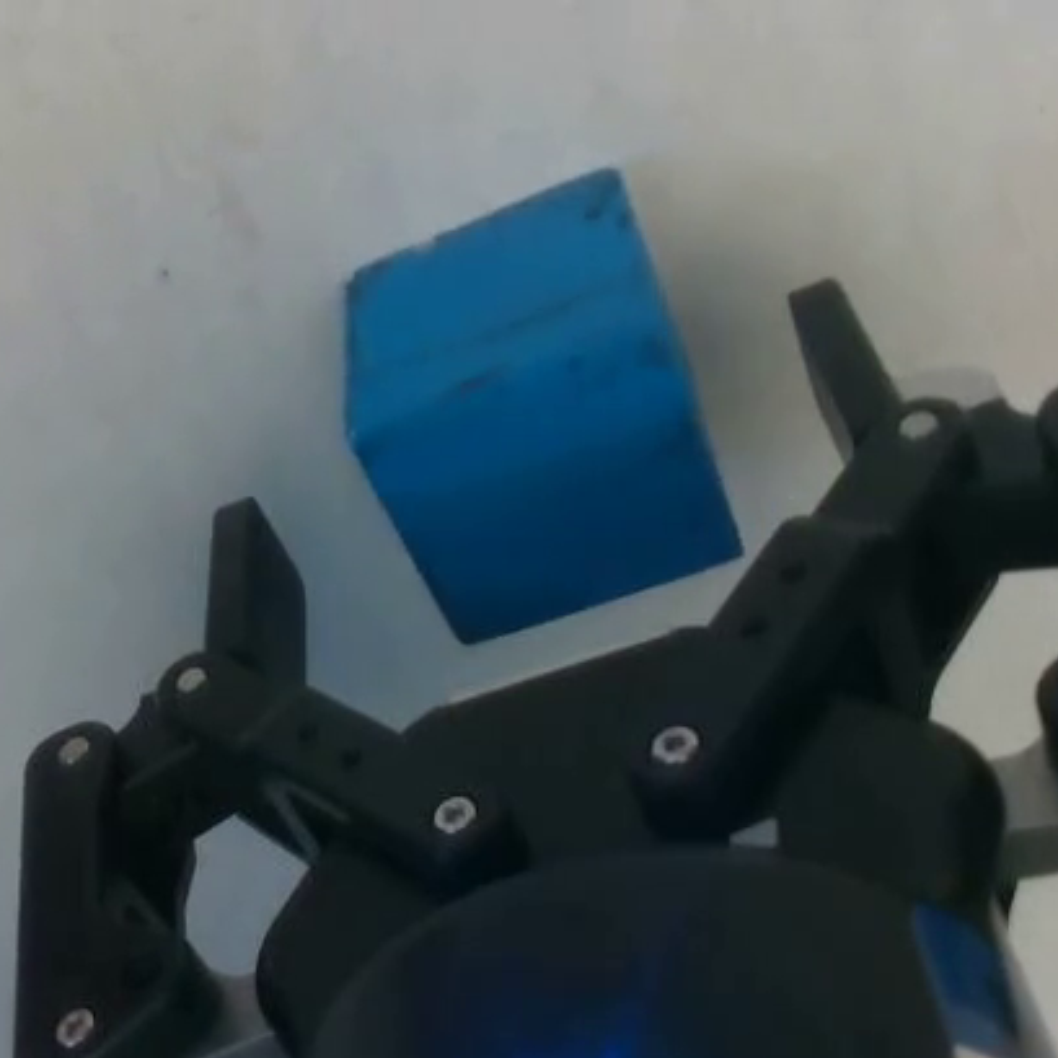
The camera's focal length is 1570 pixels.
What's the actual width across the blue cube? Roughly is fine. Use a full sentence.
To fit around the blue cube, the fingers should spread 5 centimeters.
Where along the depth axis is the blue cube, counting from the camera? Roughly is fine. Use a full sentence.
The distance from the camera to the blue cube is 24 centimeters.
